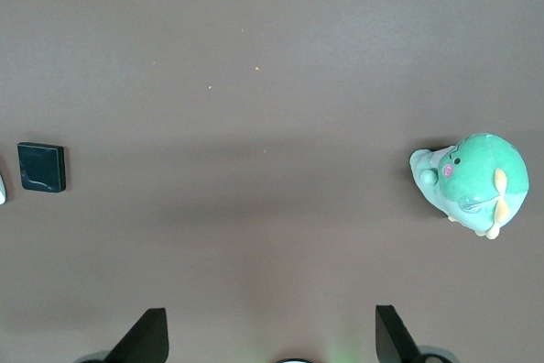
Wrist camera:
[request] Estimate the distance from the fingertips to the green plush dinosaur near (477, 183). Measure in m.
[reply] 0.346 m
